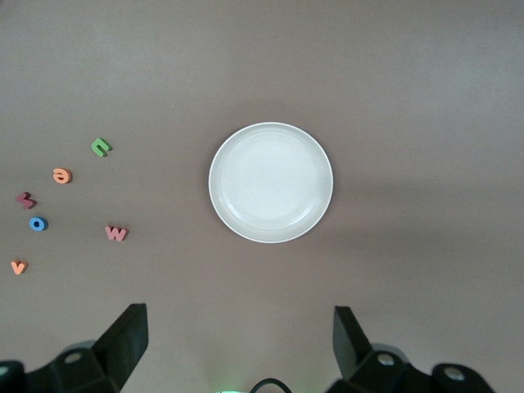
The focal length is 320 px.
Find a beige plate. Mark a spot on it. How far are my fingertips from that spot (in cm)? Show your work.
Where the fingertips would meet: at (243, 313), depth ≈ 16.4 cm
Beige plate: at (272, 182), depth ≈ 52.7 cm
Ahead = object depth - fingertip depth = 52.7 - 16.4 = 36.3 cm
Right of the fingertips ≈ 2.4 cm
Down from the fingertips ≈ -8.4 cm
Distance = sqrt(ahead^2 + right^2 + down^2) = sqrt(36.3^2 + 2.4^2 + (-8.4)^2) = 37.3 cm
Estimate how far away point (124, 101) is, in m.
0.50
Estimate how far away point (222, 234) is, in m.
0.56
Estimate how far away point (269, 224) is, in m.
0.54
